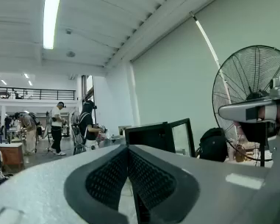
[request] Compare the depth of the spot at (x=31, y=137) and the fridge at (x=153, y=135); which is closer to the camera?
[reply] fridge at (x=153, y=135)
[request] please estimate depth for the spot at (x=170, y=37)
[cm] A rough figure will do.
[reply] 176
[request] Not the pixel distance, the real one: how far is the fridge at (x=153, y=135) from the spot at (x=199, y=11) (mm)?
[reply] 2005
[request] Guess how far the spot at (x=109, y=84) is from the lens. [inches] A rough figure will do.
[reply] 124
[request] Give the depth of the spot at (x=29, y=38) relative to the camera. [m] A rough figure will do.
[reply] 1.25
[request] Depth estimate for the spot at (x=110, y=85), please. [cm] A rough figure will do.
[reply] 308
